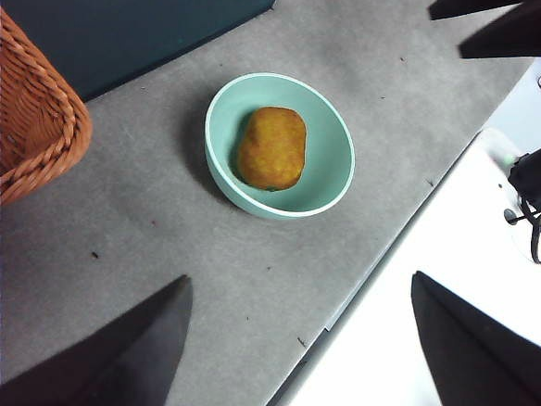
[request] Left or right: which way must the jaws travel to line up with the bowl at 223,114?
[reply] left
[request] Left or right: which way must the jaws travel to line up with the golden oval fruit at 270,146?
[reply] left
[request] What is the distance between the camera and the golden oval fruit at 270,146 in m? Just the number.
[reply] 0.321
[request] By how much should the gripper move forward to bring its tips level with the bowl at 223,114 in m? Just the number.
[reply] 0.224
